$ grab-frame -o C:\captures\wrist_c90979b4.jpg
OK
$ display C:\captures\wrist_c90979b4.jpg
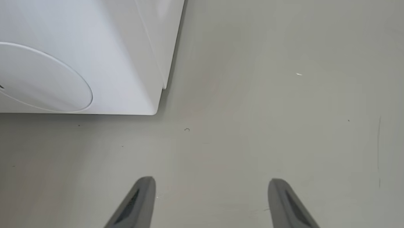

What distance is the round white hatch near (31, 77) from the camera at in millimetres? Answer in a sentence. Relative to the camera, the round white hatch near (31, 77) sits at a depth of 264 mm.
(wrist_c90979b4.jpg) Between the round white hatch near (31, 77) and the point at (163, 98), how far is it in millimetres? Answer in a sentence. The real-world distance between the point at (163, 98) and the round white hatch near (31, 77) is approximately 139 mm.
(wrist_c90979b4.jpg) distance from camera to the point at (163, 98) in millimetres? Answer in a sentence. Seen from the camera, the point at (163, 98) lies at a depth of 343 mm.
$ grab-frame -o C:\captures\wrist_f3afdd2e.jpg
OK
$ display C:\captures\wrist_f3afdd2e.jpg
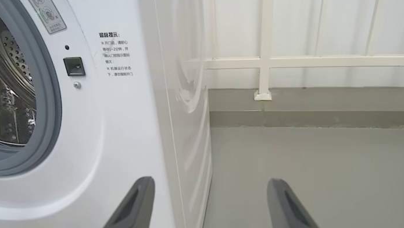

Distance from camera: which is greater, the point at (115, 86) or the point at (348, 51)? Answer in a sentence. Of the two, the point at (115, 86) and the point at (348, 51), the farther is the point at (348, 51).
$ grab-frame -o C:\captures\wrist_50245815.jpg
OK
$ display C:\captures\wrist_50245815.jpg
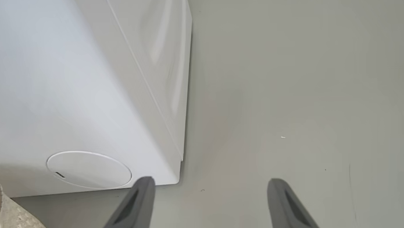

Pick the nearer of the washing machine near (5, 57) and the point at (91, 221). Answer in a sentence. For the washing machine near (5, 57) versus the point at (91, 221), closer to the camera is the washing machine near (5, 57).
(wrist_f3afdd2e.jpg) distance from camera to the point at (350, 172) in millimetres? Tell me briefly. The camera depth at the point at (350, 172) is 806 mm.
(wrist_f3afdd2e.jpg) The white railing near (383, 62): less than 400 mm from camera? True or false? false
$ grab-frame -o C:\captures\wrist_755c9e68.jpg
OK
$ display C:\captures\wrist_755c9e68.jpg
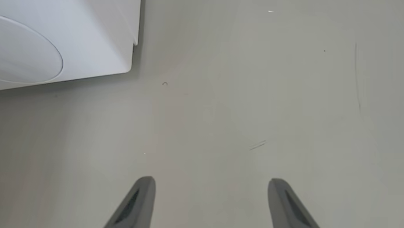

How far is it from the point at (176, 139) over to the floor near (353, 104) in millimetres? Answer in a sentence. Measured in 3D, the distance from the point at (176, 139) to the floor near (353, 104) is 174 mm.
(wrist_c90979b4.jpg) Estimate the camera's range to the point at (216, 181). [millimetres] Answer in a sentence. In camera coordinates, the point at (216, 181) has a depth of 282 mm.
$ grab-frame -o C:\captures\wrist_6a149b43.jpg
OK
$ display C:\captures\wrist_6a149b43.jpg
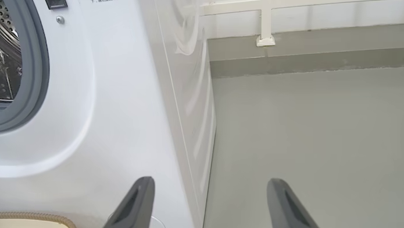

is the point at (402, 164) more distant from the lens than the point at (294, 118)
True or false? false
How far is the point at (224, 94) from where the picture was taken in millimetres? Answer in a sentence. The picture puts the point at (224, 94) at a depth of 984 mm.
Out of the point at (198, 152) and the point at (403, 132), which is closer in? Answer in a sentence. Of the point at (403, 132) and the point at (198, 152), the one nearer the lens is the point at (198, 152).
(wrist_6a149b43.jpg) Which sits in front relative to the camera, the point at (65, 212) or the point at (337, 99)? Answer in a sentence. Weighing the point at (65, 212) against the point at (337, 99) for camera distance, the nearer is the point at (65, 212).
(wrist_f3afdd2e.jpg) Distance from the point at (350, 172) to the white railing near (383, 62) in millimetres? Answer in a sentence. The distance separating the white railing near (383, 62) and the point at (350, 172) is roughly 482 mm.
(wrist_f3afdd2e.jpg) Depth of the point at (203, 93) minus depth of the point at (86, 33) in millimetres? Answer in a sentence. The distance from the camera to the point at (203, 93) exceeds that to the point at (86, 33) by 339 mm.
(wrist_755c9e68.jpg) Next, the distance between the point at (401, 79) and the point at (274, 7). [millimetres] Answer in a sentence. The distance separating the point at (401, 79) and the point at (274, 7) is roughly 153 mm.
